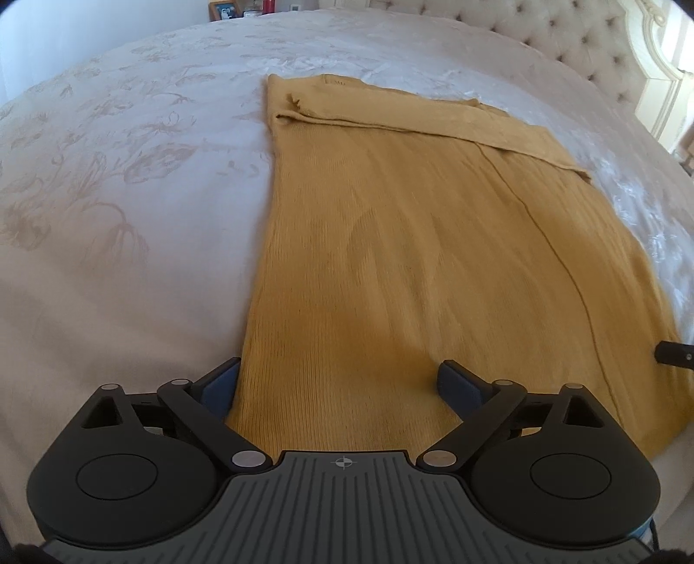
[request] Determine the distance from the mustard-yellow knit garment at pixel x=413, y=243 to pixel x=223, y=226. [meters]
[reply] 0.112
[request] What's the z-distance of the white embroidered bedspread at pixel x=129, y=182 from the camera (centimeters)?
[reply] 19.1
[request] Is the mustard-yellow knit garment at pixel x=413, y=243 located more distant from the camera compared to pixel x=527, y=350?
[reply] yes
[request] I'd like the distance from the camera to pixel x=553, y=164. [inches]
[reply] 12.4
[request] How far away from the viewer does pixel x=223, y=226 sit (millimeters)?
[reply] 177
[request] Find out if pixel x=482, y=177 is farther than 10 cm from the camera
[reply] yes
